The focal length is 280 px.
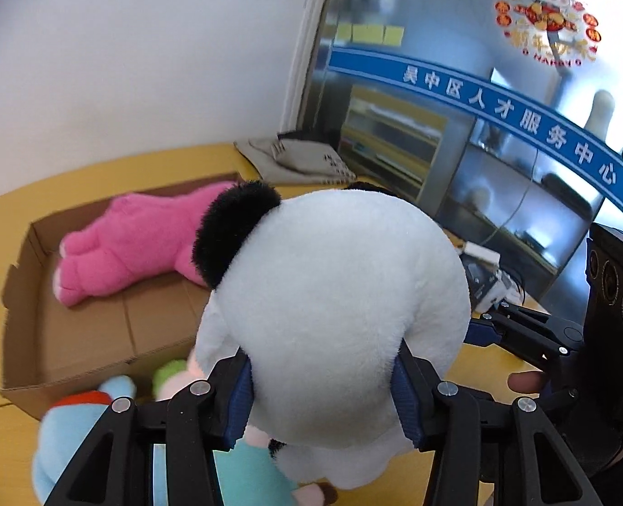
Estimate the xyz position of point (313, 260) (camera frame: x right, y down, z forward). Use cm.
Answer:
(0.1, 0.3, 10.1)

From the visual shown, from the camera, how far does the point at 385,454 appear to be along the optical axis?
5.03 inches

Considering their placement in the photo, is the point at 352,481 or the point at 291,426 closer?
the point at 291,426

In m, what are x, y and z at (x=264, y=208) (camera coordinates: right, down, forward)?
(-0.020, -0.018, 0.115)

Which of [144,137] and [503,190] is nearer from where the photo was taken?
[503,190]

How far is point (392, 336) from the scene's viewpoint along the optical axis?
0.100 metres

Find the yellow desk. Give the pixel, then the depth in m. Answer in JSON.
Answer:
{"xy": [477, 366], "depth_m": 0.375}

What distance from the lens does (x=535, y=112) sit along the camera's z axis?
44.7 centimetres

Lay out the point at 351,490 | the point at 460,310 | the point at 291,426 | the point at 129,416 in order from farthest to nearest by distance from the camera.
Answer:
1. the point at 351,490
2. the point at 460,310
3. the point at 291,426
4. the point at 129,416

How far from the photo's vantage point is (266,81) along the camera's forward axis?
0.911 meters

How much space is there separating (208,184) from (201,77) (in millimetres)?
557

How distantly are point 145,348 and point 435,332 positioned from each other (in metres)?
0.334

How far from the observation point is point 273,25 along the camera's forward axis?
762mm

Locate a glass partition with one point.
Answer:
(509, 138)

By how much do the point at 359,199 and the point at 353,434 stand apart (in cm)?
10.8

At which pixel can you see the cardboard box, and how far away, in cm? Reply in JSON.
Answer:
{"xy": [99, 325], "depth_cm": 29.8}

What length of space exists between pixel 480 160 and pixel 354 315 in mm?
747

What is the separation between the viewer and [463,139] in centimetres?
65.3

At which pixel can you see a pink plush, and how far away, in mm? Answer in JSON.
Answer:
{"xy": [144, 243], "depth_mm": 336}

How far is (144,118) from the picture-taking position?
73.1 cm

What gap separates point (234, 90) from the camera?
86.6 centimetres

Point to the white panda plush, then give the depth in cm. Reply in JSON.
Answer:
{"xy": [340, 311], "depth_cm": 9.7}
